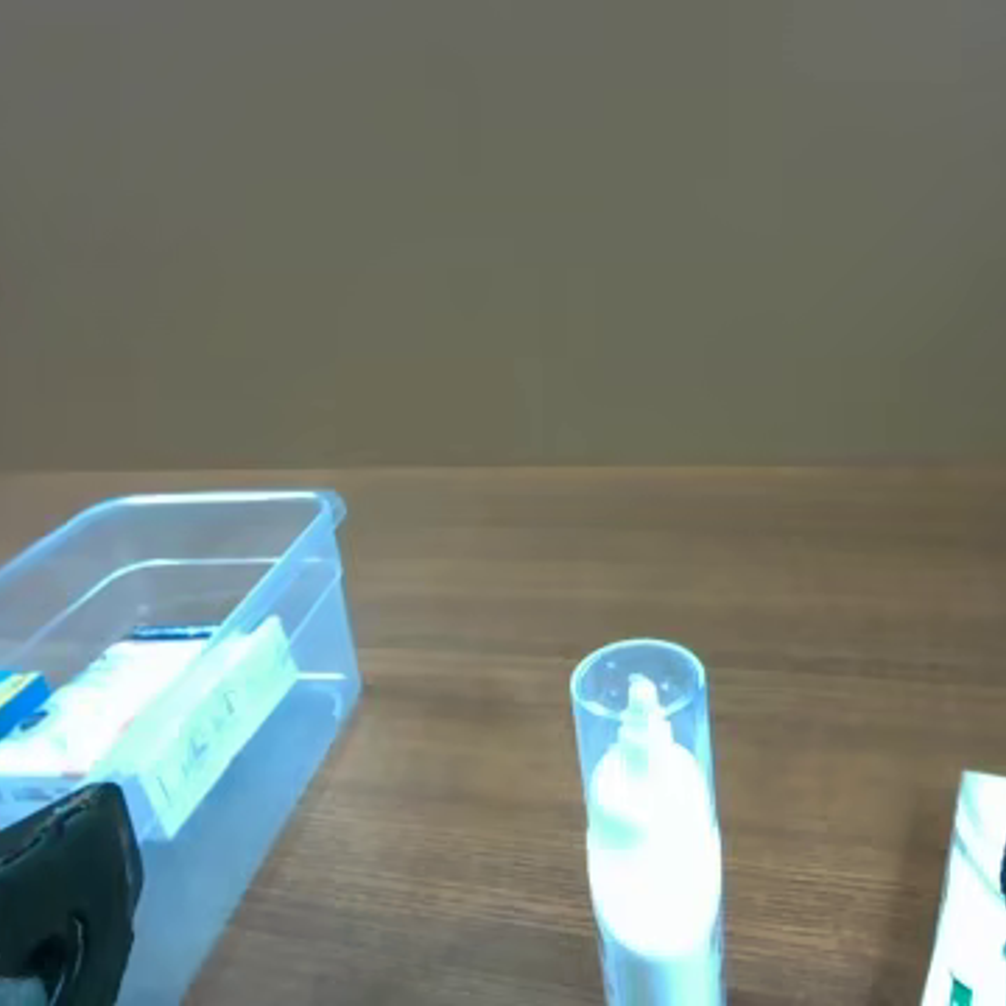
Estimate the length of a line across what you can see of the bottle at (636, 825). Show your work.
Physical span ≈ 2.9 cm
Opposite edges: (587, 830), (717, 818)
Span in pixels = √((717 − 587)² + (830 − 818)²) = 131 px
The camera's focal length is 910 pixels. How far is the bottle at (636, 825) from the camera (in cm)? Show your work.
Distance from the camera = focal length × physical span ÷ span in pixels = 910 × 2.9 ÷ 131 = 20.1 cm
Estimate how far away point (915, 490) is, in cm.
55.0
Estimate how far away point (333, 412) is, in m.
0.670
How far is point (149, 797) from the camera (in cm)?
26.3
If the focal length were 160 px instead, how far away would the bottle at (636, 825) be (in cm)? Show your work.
Distance from the camera = focal length × physical span ÷ span in pixels = 160 × 2.9 ÷ 131 = 3.5 cm
